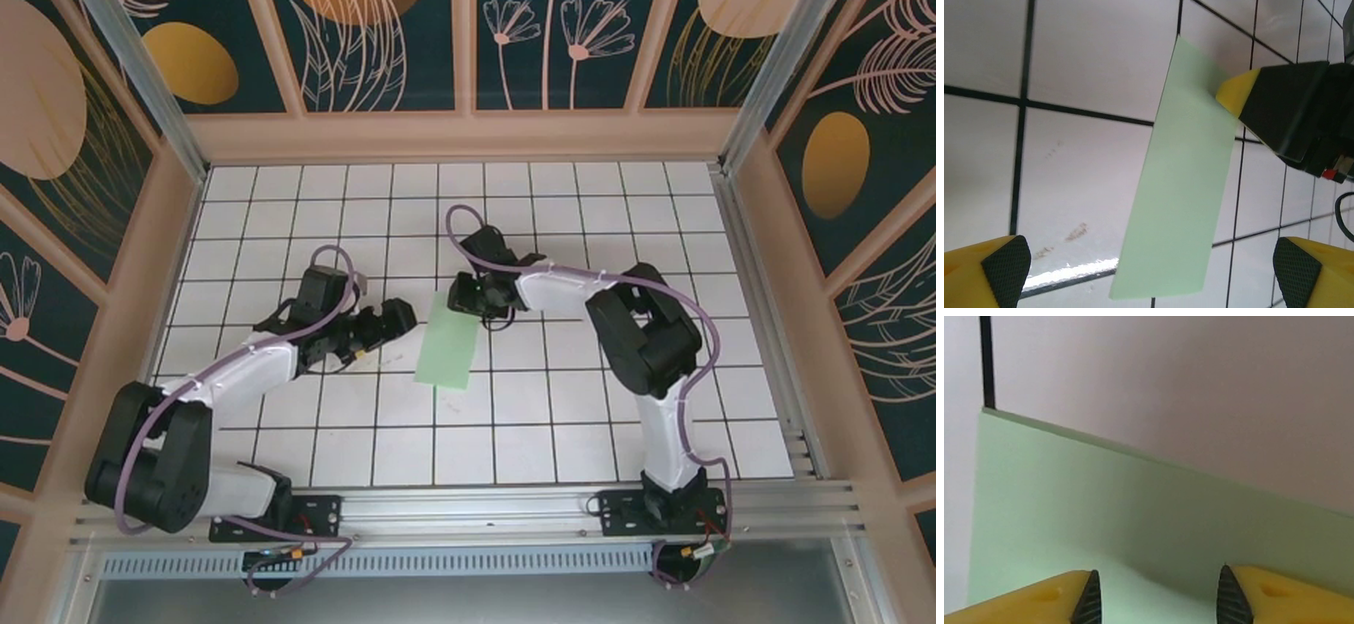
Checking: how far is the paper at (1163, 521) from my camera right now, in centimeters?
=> 9.9 centimeters
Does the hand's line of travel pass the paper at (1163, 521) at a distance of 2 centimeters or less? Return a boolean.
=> true
